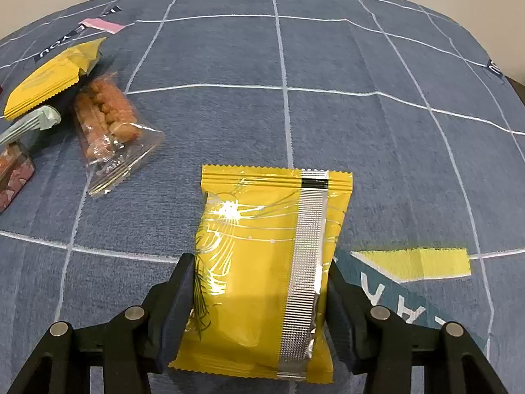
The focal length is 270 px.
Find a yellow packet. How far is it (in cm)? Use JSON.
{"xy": [270, 226], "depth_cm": 11.3}
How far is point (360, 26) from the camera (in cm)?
24.0
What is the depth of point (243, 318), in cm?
9.7
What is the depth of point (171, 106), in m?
0.17
